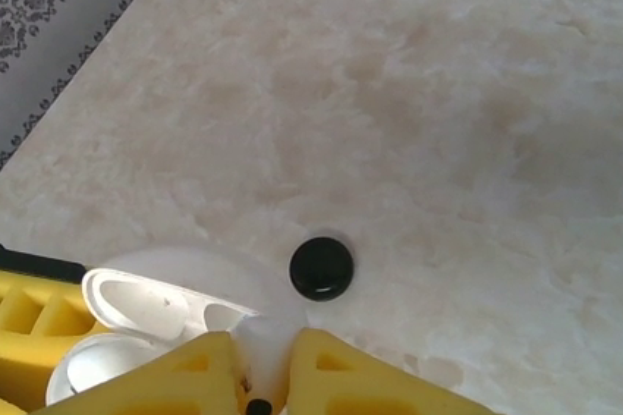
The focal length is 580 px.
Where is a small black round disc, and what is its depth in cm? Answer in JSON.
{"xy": [321, 264], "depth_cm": 43.1}
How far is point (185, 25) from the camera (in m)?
0.676
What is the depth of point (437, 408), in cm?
6.7
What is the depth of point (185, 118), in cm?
59.4
